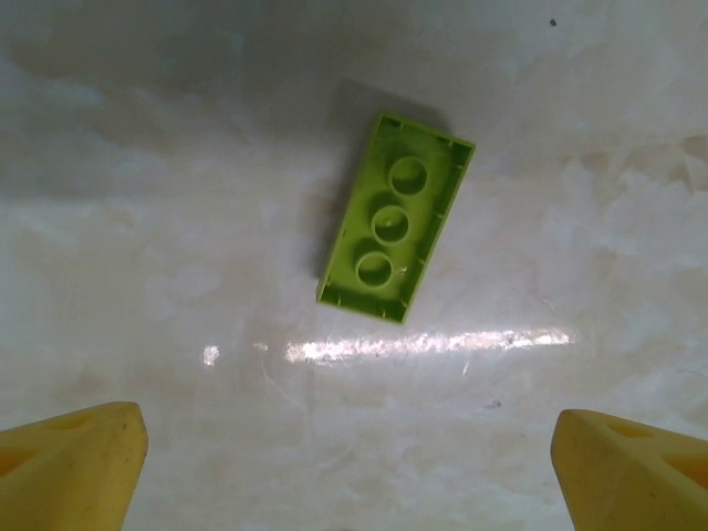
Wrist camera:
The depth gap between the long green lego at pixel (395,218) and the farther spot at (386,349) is 0.026 m.
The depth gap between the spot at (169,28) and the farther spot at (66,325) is 0.028 m.
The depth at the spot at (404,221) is 0.142 m.
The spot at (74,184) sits 0.139 m from the camera.
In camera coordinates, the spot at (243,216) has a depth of 0.147 m.
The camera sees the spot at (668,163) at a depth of 0.152 m.
